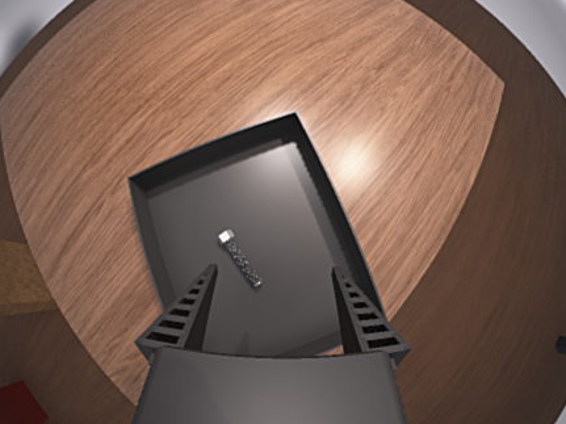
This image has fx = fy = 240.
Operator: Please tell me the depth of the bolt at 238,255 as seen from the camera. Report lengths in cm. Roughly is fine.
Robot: 25 centimeters
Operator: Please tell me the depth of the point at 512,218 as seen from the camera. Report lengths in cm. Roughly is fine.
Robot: 117 centimeters
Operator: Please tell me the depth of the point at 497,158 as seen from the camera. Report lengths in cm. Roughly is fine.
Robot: 125 centimeters
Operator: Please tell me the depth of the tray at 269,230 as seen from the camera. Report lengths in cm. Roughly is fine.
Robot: 27 centimeters
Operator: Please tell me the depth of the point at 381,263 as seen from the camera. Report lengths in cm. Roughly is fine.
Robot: 27 centimeters
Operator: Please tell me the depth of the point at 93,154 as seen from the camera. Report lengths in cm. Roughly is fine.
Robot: 29 centimeters
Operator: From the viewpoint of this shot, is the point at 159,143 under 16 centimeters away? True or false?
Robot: false
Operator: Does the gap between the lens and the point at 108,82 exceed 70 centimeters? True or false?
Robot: false
